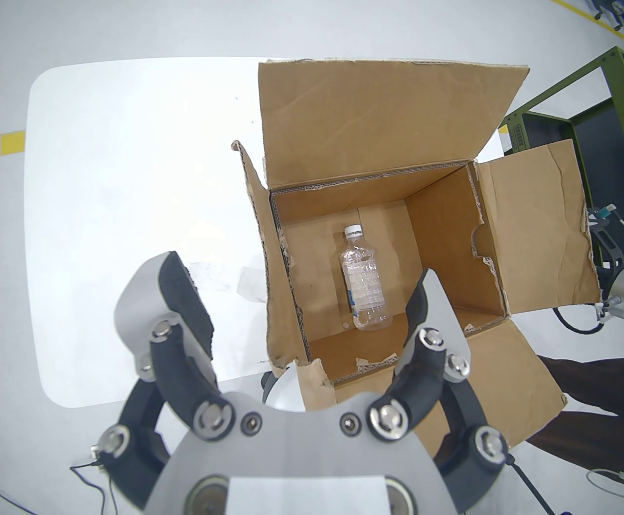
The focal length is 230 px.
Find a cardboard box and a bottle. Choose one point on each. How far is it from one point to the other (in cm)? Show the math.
Cardboard box: at (378, 145), depth ≈ 25.8 cm
Bottle: at (367, 301), depth ≈ 39.9 cm
Offset in the image plane ≈ 20.0 cm
Depth offset = 39.9 - 25.8 = 14.1 cm
Straight-line distance = √(offset in the image plane² + depth offset²) = √(20.0² + 14.1²) = 24.5 cm
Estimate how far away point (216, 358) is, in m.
0.39
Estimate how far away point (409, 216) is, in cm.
48.0
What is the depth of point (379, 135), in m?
0.25
